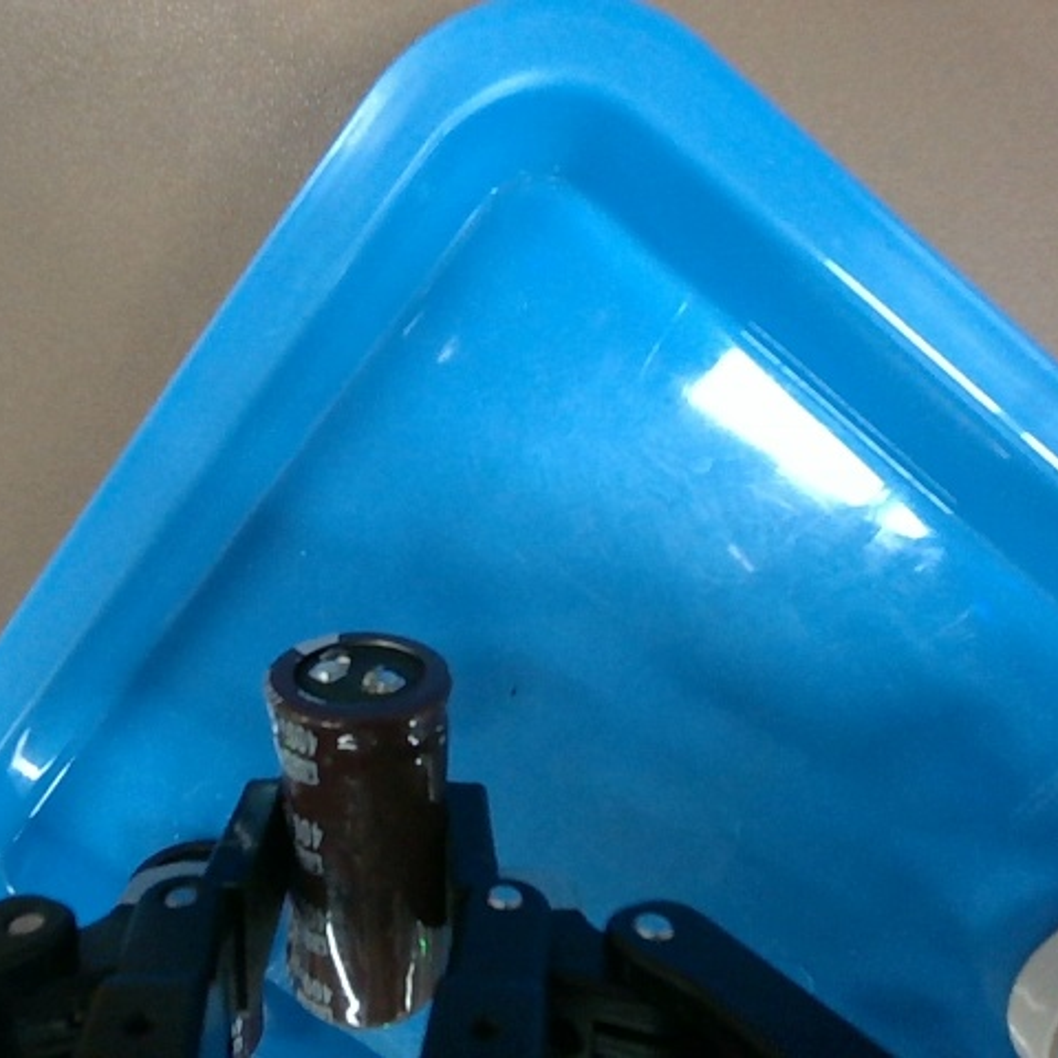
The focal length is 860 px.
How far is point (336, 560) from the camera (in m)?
0.184
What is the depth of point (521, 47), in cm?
12.9
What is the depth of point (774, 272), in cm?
14.6
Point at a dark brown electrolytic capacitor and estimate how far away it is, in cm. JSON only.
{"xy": [358, 699], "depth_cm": 13.2}
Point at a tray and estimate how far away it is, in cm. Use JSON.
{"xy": [583, 395], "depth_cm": 17.0}
